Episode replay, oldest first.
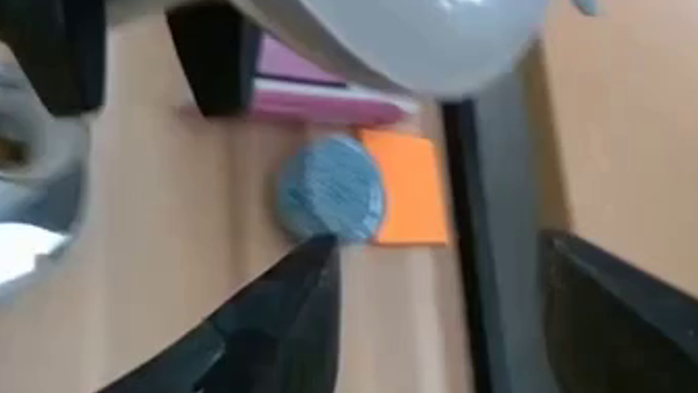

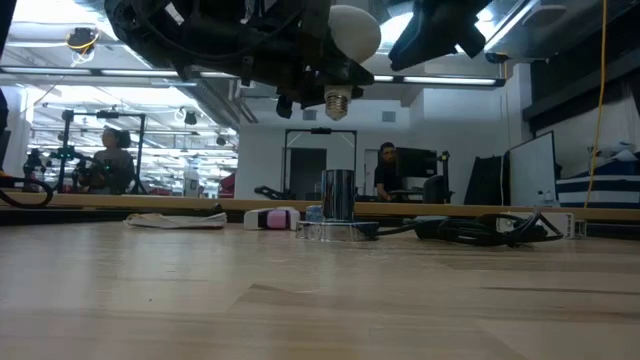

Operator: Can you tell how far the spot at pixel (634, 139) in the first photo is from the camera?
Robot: Approx. 64.7 cm.
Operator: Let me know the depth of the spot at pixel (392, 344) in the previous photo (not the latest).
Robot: Approx. 43.1 cm.
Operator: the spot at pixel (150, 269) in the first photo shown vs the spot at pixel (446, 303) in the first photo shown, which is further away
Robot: The spot at pixel (446, 303) in the first photo shown.
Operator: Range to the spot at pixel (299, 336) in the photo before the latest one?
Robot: Approx. 7.3 cm.
